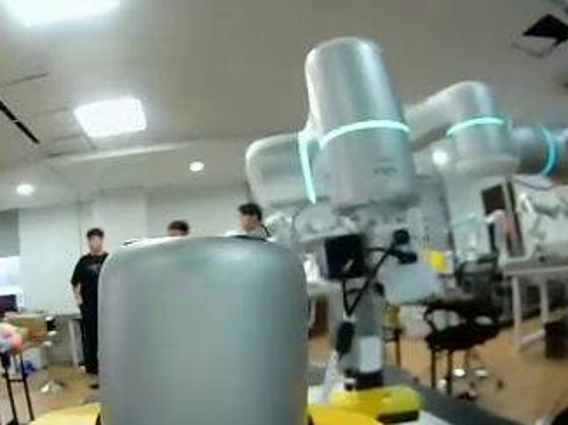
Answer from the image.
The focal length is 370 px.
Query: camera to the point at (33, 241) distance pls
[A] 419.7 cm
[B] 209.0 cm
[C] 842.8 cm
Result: [A]
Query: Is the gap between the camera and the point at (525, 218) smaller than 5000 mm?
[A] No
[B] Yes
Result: [B]
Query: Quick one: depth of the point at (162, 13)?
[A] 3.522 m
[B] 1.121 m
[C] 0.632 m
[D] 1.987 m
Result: [D]
